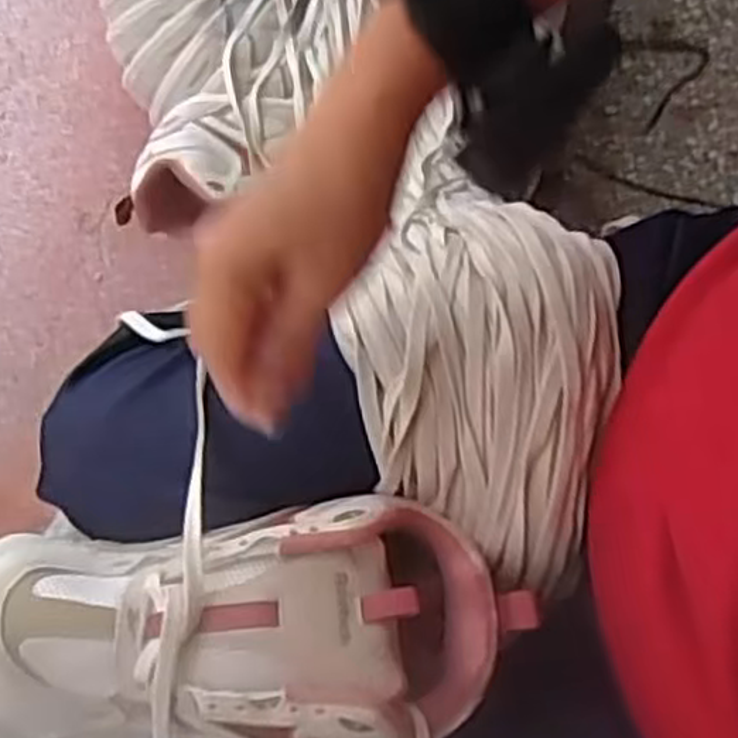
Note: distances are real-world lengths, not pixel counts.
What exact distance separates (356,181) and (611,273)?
0.17 m

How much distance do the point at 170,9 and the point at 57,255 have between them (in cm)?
25.8

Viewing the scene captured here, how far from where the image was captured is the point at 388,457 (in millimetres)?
461

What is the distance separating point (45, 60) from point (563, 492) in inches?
31.70

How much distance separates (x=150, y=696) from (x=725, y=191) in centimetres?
82.0

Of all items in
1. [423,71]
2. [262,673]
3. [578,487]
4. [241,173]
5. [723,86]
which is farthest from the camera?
[723,86]

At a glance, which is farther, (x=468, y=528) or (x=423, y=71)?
(x=468, y=528)

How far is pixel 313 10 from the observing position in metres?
0.90

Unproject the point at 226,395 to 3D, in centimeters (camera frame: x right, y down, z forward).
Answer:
(-5.3, 1.0, 37.8)

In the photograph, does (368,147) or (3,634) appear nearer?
(368,147)

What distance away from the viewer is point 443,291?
1.529ft

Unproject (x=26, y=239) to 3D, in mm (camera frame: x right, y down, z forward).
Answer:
(-335, -126, 973)

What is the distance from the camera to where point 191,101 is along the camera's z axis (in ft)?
2.82

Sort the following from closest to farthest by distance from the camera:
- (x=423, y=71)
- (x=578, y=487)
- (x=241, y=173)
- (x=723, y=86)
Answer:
(x=423, y=71)
(x=578, y=487)
(x=241, y=173)
(x=723, y=86)

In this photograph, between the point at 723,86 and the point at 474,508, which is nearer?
the point at 474,508

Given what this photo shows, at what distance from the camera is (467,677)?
45.0cm

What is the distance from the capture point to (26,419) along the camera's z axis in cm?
92.5

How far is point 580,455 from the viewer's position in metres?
0.45

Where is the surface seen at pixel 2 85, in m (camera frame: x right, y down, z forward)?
(-0.382, -0.295, 1.028)

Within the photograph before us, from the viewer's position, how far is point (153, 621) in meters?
0.43

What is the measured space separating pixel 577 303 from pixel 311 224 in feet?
0.50

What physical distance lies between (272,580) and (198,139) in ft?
1.70

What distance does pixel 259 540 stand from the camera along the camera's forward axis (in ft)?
1.45
